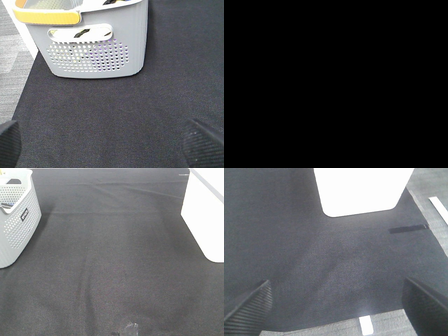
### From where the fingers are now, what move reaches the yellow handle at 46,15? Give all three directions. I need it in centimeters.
Left: 9 cm, then up: 5 cm, then forward: 26 cm.

